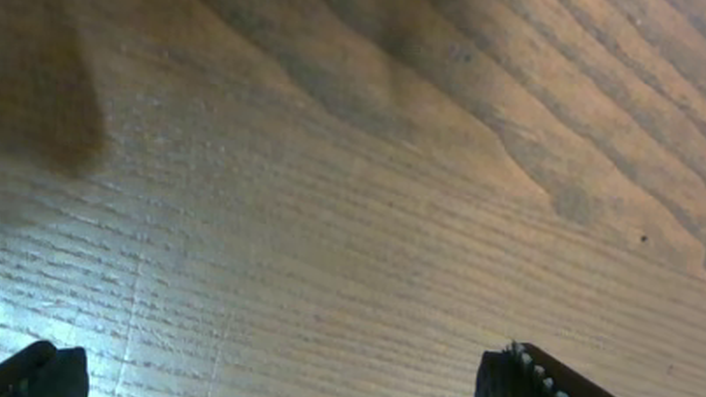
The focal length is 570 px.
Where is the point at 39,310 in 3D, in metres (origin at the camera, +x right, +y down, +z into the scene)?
(-0.072, 0.026, 0.124)

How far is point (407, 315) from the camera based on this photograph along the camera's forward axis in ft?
0.558

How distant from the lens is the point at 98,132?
0.118 m

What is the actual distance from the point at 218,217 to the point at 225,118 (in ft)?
0.080

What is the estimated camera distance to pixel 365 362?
16.9 centimetres

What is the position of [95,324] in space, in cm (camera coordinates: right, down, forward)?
(-6.1, 3.0, 13.0)

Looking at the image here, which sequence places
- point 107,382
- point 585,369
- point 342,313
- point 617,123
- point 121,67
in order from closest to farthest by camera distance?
point 121,67 → point 107,382 → point 342,313 → point 617,123 → point 585,369

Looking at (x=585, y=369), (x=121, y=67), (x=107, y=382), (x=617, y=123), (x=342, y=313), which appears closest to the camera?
(x=121, y=67)

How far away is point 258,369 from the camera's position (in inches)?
6.05

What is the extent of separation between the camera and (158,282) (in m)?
0.134

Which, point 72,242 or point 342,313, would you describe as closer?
point 72,242

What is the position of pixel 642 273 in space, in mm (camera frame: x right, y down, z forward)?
(98, 26, 209)

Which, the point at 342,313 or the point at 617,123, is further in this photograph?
the point at 617,123

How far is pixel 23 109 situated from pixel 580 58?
5.78 inches

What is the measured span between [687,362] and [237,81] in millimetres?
208

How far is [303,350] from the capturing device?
0.519ft

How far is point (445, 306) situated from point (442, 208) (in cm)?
3.2

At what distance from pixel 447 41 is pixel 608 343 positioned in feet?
0.423

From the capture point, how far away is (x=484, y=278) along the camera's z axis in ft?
0.586

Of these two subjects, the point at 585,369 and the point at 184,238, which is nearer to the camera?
the point at 184,238

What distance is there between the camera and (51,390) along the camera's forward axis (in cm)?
8.7

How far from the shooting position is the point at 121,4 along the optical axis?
4.42 inches
